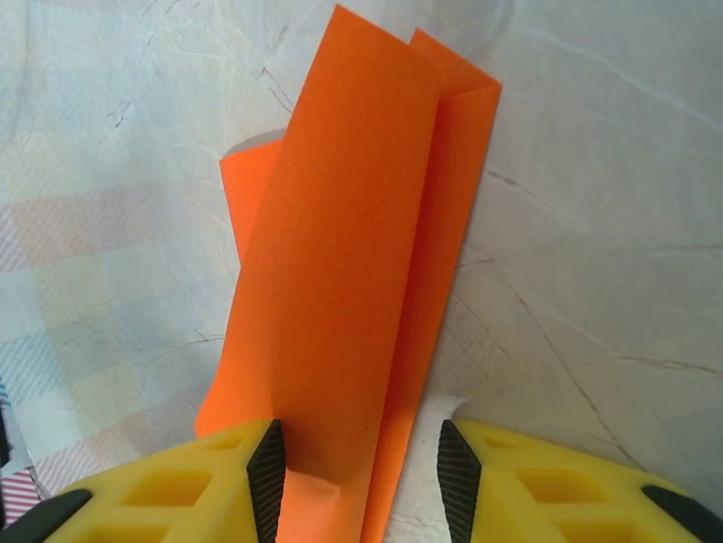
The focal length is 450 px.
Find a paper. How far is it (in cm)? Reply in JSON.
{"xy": [365, 195], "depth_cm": 7.8}
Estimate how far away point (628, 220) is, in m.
0.060
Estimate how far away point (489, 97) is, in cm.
6.8
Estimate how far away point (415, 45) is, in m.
0.073
